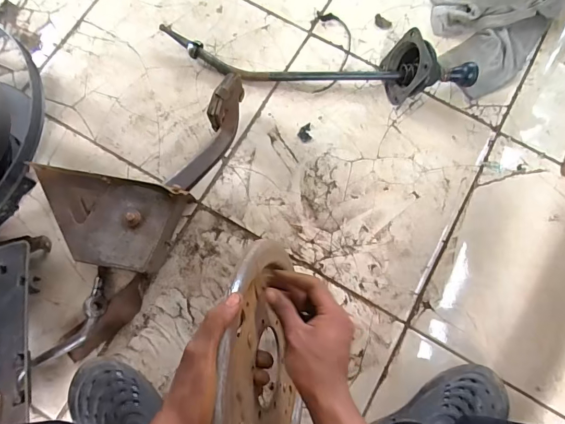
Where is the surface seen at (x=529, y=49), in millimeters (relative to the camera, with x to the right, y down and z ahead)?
(465, -306, 740)

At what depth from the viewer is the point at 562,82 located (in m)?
0.731

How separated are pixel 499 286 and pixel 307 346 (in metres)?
0.432

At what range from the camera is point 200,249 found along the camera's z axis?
657 mm

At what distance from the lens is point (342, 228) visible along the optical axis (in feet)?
2.207

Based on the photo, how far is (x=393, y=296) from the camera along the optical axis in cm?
65.0

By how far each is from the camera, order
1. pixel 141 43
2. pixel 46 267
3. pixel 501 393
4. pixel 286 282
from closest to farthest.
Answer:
1. pixel 286 282
2. pixel 501 393
3. pixel 46 267
4. pixel 141 43

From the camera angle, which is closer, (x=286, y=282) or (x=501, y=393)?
(x=286, y=282)

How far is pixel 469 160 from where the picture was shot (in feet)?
2.312

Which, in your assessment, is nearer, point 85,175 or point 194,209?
point 85,175

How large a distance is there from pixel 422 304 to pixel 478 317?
94 mm

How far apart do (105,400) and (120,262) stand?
0.195 meters

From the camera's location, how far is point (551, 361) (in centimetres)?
64.0

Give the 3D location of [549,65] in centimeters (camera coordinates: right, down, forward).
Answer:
(50.0, -27.6, 73.8)

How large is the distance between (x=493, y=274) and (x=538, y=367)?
0.518ft

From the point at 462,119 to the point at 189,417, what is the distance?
0.670 metres

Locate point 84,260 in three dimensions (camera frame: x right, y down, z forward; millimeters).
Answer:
(-301, 74, 577)

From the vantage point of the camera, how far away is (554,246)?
681 millimetres

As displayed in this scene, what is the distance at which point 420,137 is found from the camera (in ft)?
2.330

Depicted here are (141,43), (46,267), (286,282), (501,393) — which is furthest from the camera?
(141,43)

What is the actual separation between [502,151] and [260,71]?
466 millimetres

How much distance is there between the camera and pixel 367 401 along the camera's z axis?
602 millimetres

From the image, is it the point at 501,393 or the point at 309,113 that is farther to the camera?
the point at 309,113
